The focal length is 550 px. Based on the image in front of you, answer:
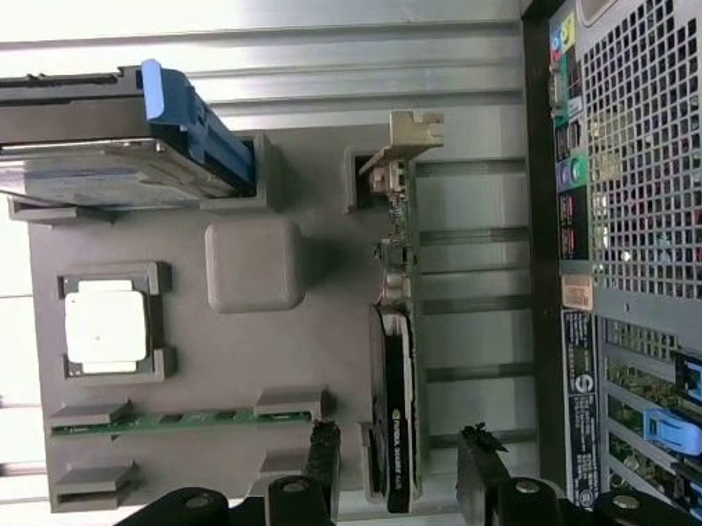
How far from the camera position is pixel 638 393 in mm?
238

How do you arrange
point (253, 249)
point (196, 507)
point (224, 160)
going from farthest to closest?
point (224, 160)
point (253, 249)
point (196, 507)

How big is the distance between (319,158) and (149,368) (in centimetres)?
14.8

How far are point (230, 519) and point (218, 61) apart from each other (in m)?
0.277

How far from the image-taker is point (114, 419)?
0.953 ft

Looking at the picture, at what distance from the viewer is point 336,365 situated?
31.2 centimetres

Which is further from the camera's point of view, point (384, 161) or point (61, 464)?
point (61, 464)

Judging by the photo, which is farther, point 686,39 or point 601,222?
point 601,222

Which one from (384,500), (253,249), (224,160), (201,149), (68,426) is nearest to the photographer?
(253,249)

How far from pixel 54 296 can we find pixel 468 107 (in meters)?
0.254

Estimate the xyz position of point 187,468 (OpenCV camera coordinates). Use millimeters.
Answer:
(-92, 116, 310)

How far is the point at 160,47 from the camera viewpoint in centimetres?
31.7

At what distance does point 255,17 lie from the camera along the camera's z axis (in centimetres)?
31.5

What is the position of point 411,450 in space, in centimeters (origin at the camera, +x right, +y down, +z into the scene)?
(2.6, 8.2, 23.5)

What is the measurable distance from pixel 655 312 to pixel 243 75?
0.246 metres

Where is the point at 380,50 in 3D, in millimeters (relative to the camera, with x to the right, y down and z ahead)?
(17, -122, 315)

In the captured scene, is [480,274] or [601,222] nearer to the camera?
[601,222]

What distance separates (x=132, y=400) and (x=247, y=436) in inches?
2.67

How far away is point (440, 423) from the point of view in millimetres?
317

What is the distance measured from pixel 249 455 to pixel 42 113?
0.214m

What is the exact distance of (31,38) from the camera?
319 mm

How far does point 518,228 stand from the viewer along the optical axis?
0.314m

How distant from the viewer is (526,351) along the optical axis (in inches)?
12.37
